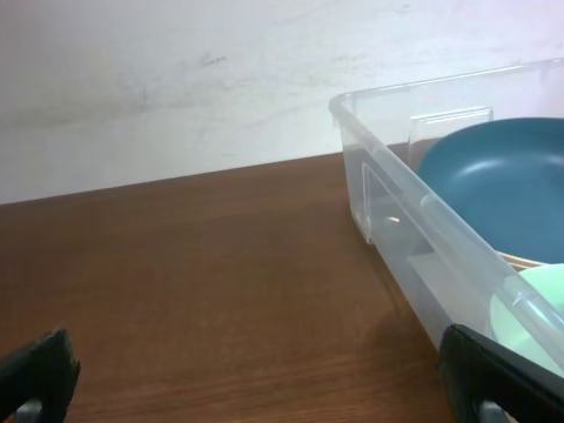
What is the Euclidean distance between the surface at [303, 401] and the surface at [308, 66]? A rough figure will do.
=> 459 mm
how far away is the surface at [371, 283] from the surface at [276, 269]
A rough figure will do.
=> 96 mm
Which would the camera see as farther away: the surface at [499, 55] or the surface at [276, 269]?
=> the surface at [499, 55]
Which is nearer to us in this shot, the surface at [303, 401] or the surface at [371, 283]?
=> the surface at [303, 401]
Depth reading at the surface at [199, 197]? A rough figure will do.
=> 554 mm
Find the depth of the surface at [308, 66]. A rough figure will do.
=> 566 mm
